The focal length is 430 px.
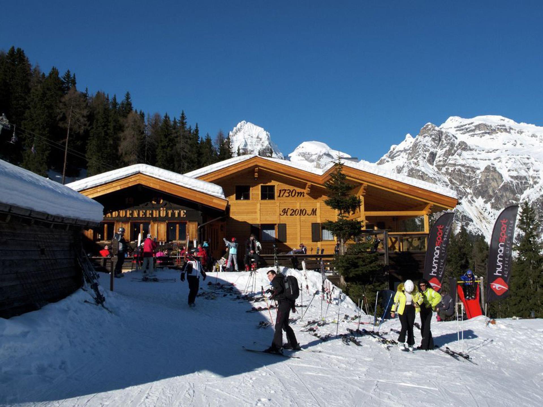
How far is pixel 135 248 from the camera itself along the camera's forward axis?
19.5 m

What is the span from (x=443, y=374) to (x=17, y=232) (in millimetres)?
7614

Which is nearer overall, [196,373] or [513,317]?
[196,373]

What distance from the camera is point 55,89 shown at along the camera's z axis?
60.7 meters

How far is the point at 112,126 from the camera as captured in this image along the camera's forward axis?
59375mm

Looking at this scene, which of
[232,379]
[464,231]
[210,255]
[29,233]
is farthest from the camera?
[464,231]

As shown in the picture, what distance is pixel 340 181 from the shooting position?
681 inches

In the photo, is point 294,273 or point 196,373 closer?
point 196,373

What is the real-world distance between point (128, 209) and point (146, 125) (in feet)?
173

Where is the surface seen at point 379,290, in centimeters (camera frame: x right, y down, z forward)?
(399, 324, 1598)

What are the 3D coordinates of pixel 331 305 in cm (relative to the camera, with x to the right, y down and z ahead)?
(190, 321, 1356)

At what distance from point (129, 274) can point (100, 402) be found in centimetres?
1193

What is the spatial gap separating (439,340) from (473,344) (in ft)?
2.48

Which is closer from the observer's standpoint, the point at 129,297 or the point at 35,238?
the point at 35,238

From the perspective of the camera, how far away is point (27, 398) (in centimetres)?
503

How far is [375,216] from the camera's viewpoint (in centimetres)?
2547

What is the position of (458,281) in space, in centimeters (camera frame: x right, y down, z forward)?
(632, 263, 1457)

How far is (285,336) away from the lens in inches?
382

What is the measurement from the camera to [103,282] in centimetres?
1333

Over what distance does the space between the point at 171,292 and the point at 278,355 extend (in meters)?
7.06

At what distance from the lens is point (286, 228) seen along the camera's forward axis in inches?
941

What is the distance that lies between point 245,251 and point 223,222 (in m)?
4.24

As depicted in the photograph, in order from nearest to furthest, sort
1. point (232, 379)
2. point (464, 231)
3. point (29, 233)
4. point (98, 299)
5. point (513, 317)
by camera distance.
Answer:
point (232, 379)
point (29, 233)
point (98, 299)
point (513, 317)
point (464, 231)
